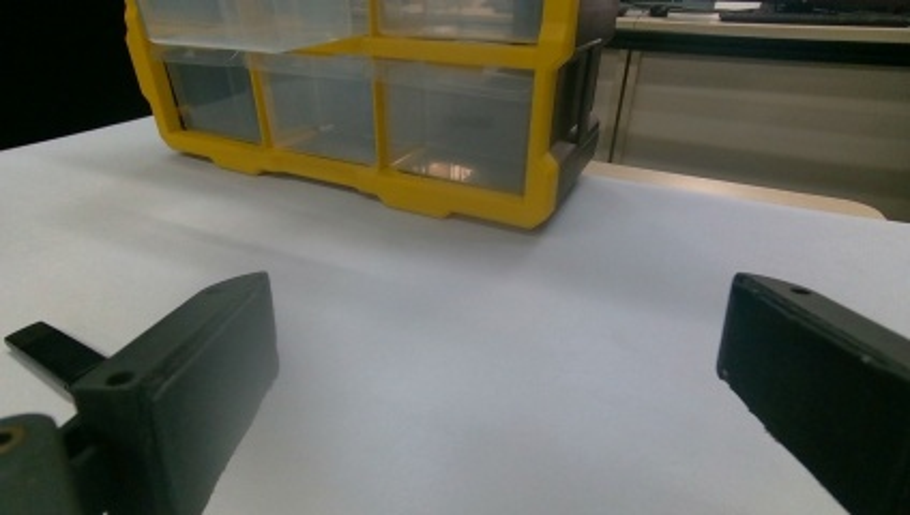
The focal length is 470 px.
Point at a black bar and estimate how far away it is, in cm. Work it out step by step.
Position in the image: (50, 350)
Edge pixels: (42, 365), (66, 335)
Span in pixels = sqrt((66 - 42)^2 + (365 - 335)^2) = 38 px
Real span ≈ 1.6 cm
Distance from the camera = focal length * real span / span in pixels = 470 * 1.6 / 38 = 19.8 cm
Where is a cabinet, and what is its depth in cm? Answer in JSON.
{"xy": [365, 97], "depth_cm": 34.2}
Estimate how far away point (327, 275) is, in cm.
27.7
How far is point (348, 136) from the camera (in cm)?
36.7
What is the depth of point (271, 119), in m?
0.396
